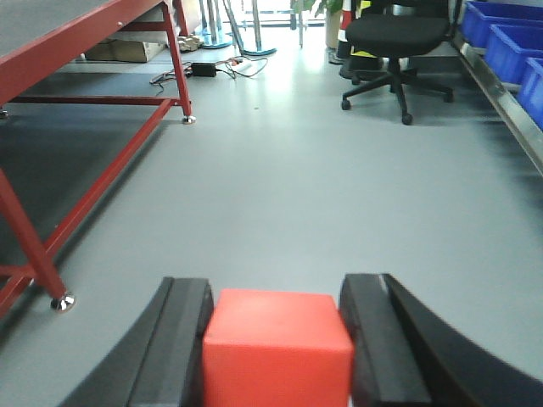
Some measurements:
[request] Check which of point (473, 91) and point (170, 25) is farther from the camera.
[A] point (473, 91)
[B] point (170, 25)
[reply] A
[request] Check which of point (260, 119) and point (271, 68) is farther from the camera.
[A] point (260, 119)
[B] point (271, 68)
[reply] B
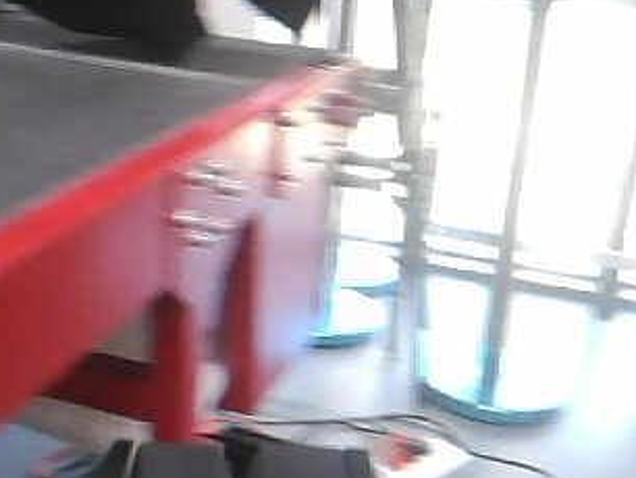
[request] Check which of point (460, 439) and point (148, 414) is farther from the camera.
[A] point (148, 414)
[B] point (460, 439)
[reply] B
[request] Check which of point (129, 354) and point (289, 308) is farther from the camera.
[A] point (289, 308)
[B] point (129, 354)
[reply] A
